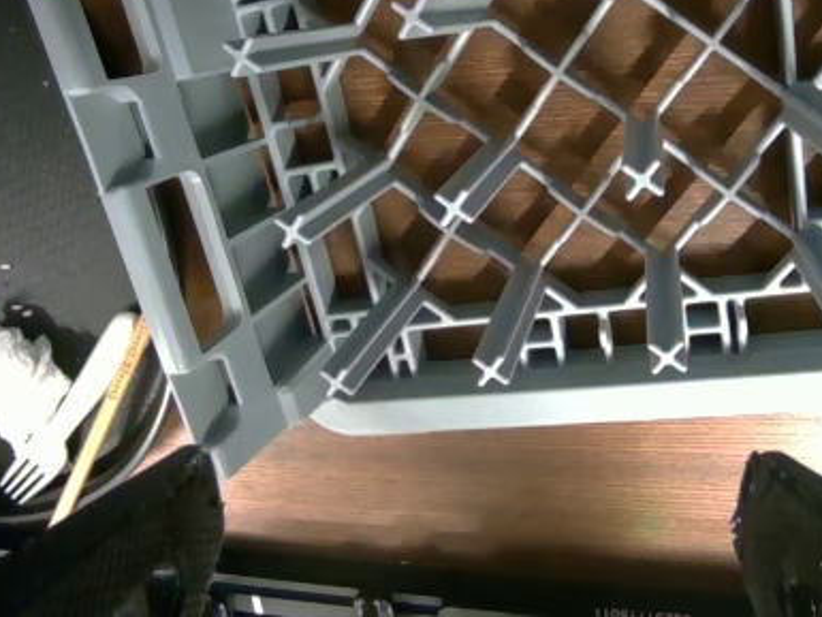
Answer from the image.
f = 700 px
In the camera's view, would moving the gripper a little to the left bring it sideways nearer to the wooden chopstick @ [103, 415]?
=> yes
If the white plastic fork @ [35, 464] were nudged toward the picture's centre line, which way would it travel, right or left?
=> right
